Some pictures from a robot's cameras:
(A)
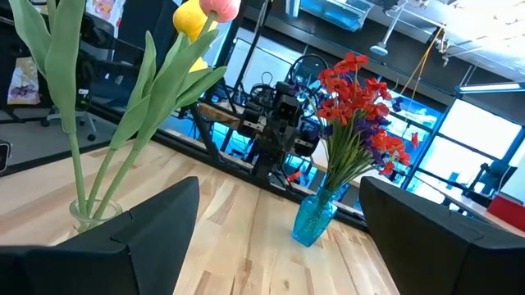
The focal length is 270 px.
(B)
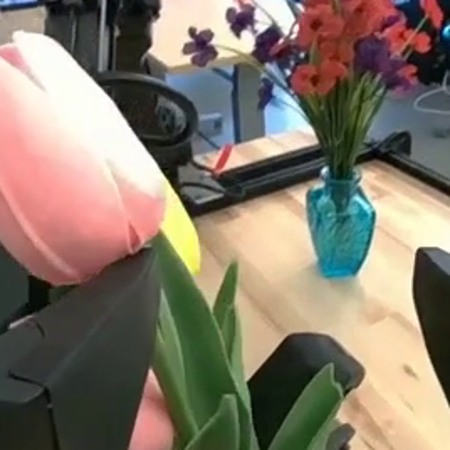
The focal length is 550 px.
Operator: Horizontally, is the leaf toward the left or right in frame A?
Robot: left
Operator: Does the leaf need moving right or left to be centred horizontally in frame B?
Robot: left
